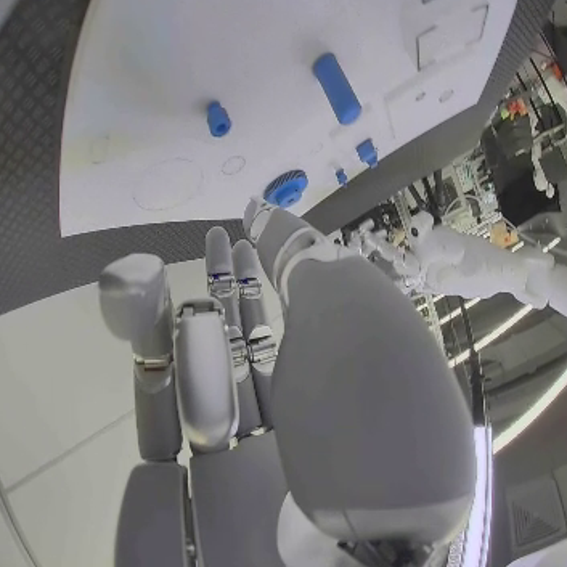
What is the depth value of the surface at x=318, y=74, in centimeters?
11.6 cm.

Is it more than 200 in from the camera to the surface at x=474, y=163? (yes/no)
No.

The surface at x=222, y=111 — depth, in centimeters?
11.9 cm.

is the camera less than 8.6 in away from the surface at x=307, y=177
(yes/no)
No.

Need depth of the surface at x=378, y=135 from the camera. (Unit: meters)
0.242 m.

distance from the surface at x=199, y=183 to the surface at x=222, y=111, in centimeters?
8.8 cm.

